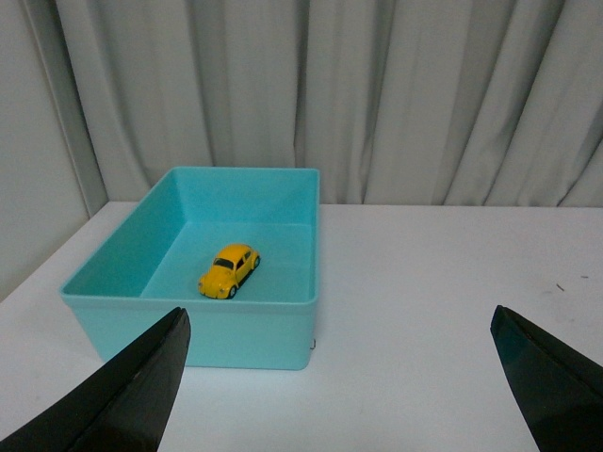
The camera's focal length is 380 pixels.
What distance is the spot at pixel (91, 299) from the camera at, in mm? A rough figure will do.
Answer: The camera is 327 mm from the spot at pixel (91, 299).
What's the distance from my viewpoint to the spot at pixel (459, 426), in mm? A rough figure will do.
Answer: 345 mm from the camera.
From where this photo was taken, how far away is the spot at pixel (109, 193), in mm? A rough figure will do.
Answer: It's 676 mm away.
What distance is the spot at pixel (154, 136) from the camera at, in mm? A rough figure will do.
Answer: Maybe 624 mm.
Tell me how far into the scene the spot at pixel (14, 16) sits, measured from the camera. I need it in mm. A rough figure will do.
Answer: Depth: 487 mm.
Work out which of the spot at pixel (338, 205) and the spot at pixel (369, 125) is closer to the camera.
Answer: Closer: the spot at pixel (369, 125)
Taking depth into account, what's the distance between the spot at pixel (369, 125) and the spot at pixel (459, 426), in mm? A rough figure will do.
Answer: It's about 445 mm.
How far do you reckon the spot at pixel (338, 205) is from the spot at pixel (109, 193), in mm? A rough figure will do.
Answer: Somewhere around 424 mm.
